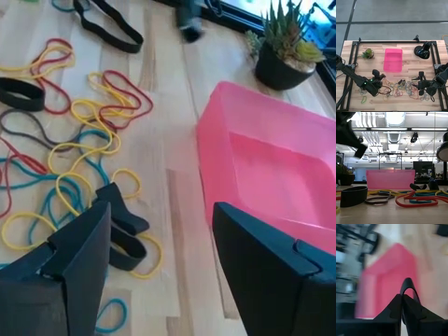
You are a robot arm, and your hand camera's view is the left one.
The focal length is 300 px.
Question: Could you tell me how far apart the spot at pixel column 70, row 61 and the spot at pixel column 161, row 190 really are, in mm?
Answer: 211 mm

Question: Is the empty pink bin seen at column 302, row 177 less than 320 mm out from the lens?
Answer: no

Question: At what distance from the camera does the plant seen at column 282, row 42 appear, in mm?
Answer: 518 mm

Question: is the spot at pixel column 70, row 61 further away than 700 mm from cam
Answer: no

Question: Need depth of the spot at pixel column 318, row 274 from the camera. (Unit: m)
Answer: 0.064 m

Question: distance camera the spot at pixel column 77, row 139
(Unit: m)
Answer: 0.318 m

